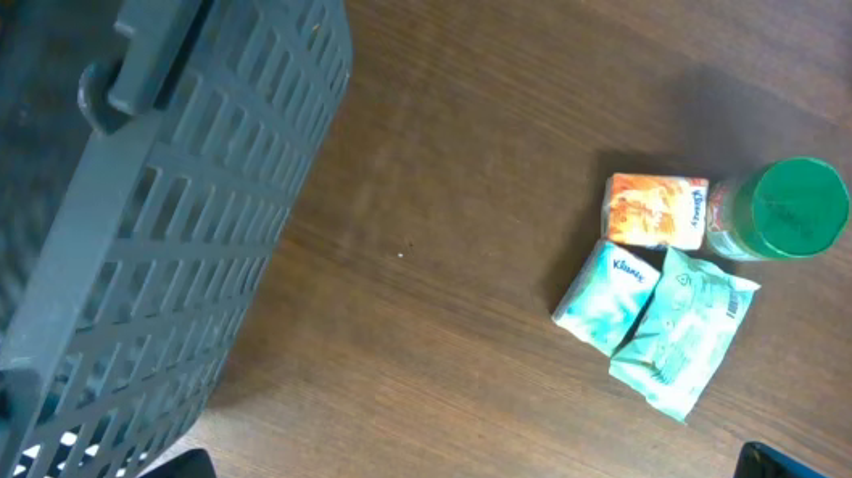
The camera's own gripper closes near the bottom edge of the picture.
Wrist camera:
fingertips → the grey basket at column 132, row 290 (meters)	0.181
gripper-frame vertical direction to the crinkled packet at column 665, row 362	down
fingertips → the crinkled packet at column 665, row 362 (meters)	0.320
